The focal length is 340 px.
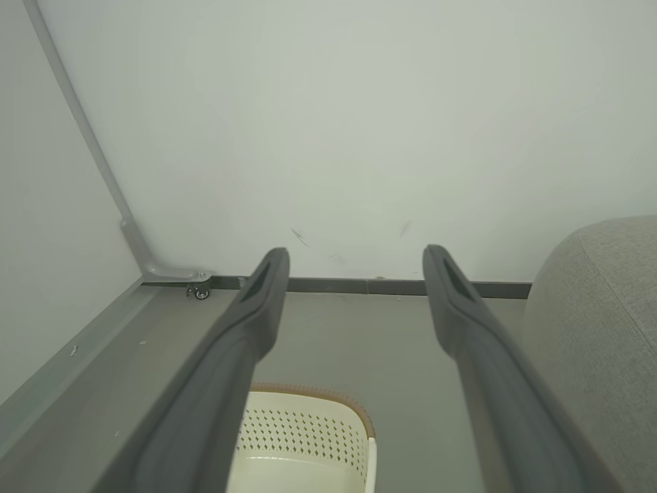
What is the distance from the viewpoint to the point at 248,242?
0.985 meters

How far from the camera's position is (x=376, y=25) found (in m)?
0.634

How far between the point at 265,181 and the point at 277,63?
0.260 m

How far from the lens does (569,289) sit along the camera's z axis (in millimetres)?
416

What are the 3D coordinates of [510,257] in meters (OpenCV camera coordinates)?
(0.435, 0.025, 0.799)

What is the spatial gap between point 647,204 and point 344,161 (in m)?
0.625

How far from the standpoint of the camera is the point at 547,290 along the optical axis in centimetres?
46.8

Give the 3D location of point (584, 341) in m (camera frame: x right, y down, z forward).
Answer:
(0.282, 0.104, 0.355)

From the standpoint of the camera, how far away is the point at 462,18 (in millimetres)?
592

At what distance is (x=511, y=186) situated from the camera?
71.3 cm

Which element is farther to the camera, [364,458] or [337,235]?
[337,235]

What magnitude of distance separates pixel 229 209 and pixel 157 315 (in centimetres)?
40.1

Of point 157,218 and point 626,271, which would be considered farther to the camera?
point 157,218

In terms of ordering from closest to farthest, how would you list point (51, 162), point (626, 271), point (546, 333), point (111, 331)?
point (626, 271) < point (546, 333) < point (51, 162) < point (111, 331)

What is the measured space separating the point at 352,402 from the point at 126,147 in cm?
87.1

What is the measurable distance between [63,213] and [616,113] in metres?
1.207

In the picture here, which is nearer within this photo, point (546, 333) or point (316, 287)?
point (546, 333)

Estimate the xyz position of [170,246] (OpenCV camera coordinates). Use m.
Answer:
(-0.492, 0.002, 1.072)

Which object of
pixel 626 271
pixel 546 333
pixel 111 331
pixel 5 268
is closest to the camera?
pixel 626 271

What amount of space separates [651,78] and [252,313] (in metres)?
0.788

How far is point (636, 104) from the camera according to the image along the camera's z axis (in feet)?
1.907

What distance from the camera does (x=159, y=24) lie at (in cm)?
74.5

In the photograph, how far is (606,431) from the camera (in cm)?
28.6
